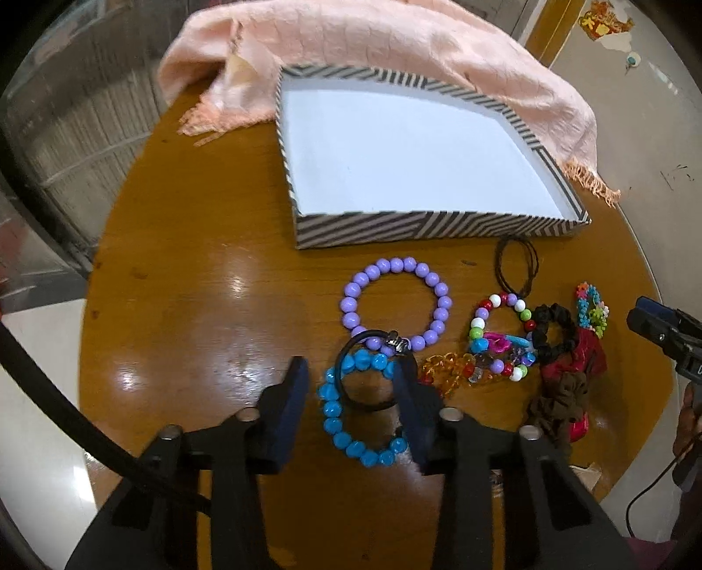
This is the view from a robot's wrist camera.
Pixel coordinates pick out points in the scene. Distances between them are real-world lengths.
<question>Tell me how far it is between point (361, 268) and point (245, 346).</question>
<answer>88 mm</answer>
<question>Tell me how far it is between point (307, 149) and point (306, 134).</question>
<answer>24 mm</answer>
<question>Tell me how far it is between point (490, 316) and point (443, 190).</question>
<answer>116 mm</answer>
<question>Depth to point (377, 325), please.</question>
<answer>161 mm</answer>
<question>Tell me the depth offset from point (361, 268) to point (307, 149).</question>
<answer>30 mm</answer>
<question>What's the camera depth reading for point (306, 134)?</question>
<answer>213 mm</answer>
